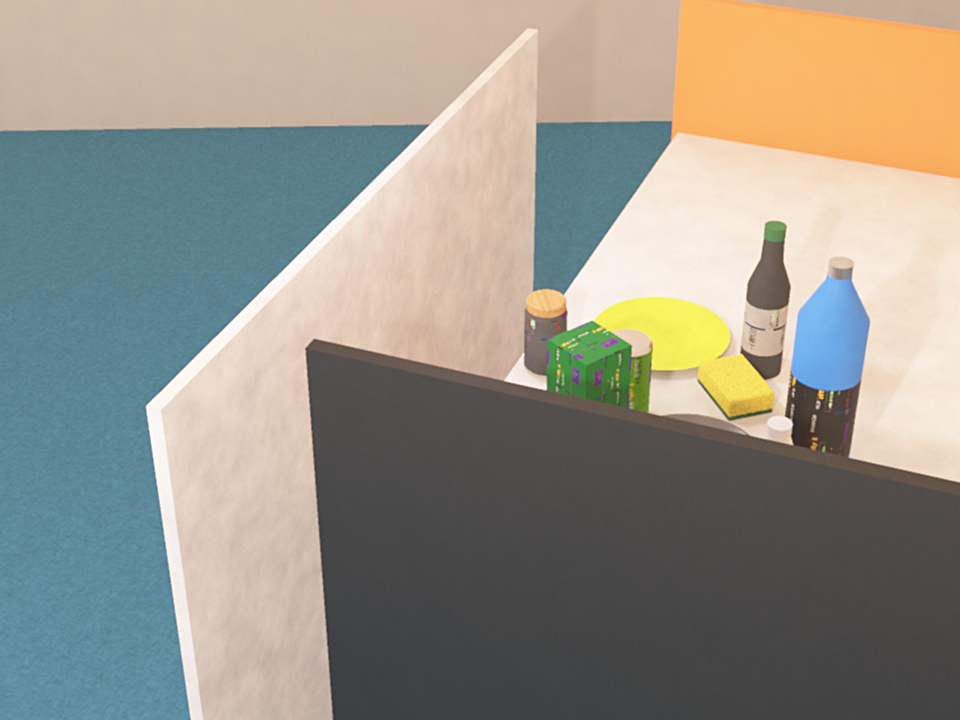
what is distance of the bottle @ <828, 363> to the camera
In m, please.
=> 1.94 m.
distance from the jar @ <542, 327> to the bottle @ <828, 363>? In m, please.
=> 0.44 m.
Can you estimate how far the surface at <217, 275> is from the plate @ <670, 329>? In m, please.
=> 2.17 m.
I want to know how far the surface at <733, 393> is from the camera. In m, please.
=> 2.17 m.
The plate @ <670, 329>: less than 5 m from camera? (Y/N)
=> Y.
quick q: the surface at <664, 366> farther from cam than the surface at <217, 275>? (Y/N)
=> N.
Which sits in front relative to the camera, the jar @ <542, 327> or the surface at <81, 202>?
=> The jar @ <542, 327>.
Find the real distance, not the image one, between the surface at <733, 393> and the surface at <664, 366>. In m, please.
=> 0.13 m.
